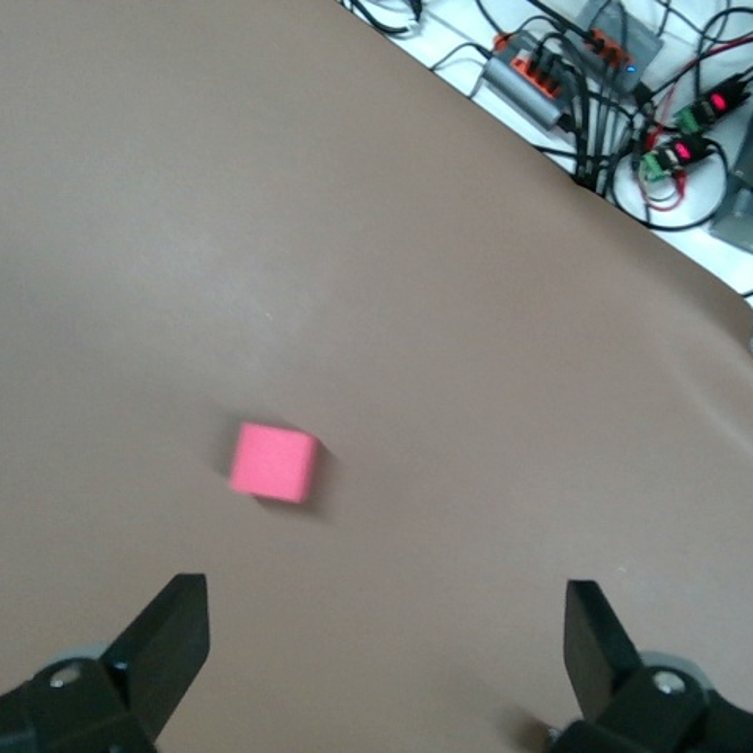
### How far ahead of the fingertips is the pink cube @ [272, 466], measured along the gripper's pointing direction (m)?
0.367 m

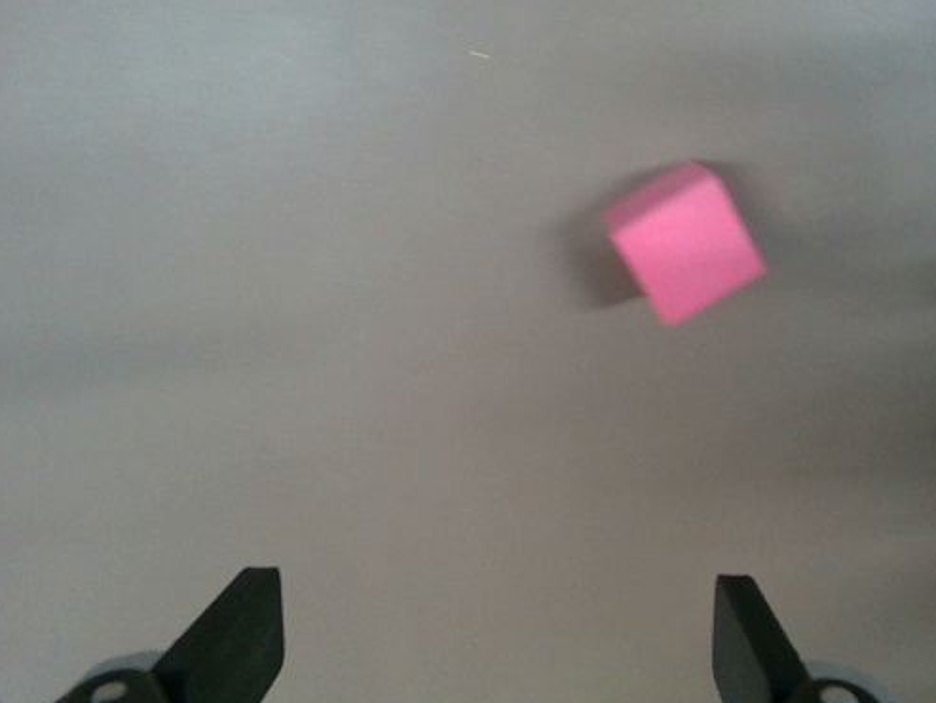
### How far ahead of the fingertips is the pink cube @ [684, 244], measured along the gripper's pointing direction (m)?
0.225 m

